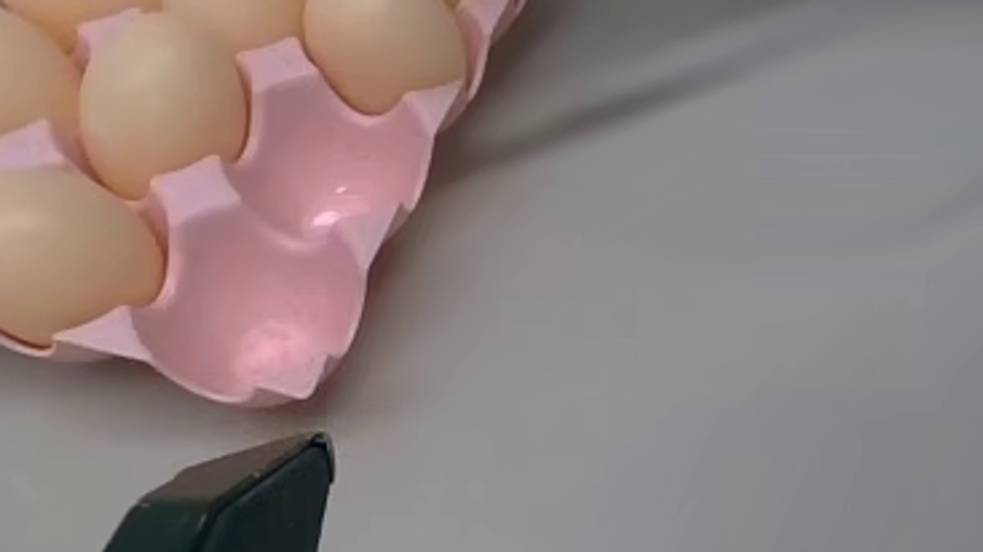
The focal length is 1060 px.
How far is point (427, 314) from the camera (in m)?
0.260
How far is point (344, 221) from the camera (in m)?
0.237
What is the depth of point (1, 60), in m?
0.251
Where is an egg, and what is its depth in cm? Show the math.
Position in the image: (44, 253)
Edge pixels: (16, 171), (80, 324)
Size in pixels = sqrt((80 - 16)^2 + (324 - 171)^2) = 166 px
Real size ≈ 3.6 cm
Distance from the camera = focal length * real size / size in pixels = 1060 * 3.6 / 166 = 23.0 cm
